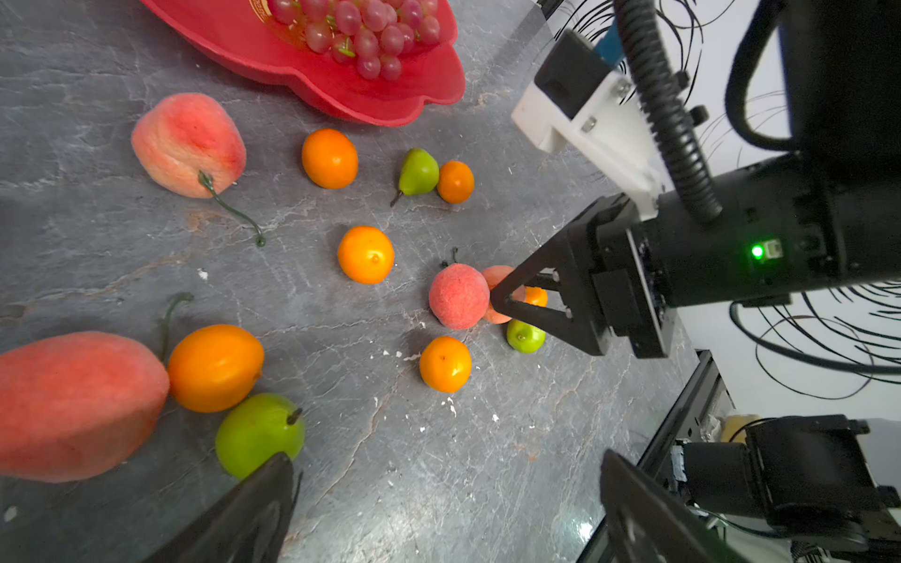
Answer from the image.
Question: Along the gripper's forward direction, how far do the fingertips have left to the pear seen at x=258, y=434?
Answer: 0.024 metres.

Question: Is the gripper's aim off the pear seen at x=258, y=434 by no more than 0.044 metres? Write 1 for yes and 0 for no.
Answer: 0

